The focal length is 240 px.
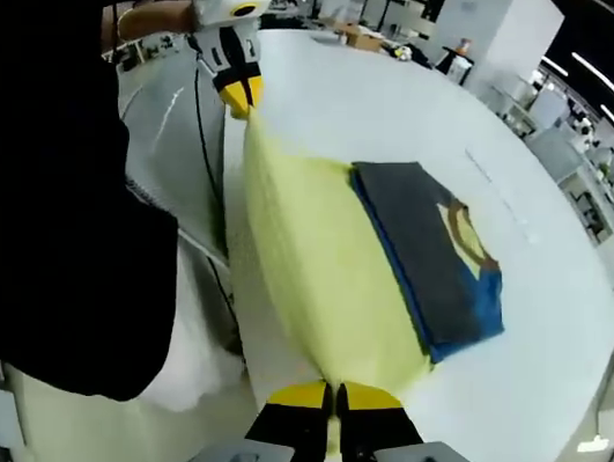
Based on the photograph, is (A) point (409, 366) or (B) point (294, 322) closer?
(B) point (294, 322)

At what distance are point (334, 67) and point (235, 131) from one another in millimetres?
544

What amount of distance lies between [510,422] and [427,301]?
0.766 ft

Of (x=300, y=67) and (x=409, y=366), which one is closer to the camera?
(x=409, y=366)

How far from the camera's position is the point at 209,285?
294 mm

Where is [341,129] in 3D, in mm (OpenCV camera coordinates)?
(65, -209, 465)

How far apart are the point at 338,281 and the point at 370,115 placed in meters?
0.445

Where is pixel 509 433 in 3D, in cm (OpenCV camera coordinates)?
(27.4, 26.5, 15.6)

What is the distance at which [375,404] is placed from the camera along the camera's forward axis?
74 millimetres

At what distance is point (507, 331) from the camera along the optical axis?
0.248 meters

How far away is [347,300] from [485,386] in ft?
0.732

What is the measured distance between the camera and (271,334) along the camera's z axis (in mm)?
234

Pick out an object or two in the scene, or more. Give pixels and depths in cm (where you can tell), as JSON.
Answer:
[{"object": "white mesh chair", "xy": [168, 109]}, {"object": "yellow template sheet", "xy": [312, 259]}, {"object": "folded dark grey garment", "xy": [437, 254], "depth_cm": 30.8}, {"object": "white table", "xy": [409, 96], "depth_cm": 66.7}]

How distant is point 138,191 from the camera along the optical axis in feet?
0.579

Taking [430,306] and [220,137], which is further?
[220,137]

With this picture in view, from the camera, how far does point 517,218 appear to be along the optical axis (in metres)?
0.400

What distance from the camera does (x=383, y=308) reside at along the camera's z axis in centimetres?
25.1

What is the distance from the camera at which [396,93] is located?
65.8cm
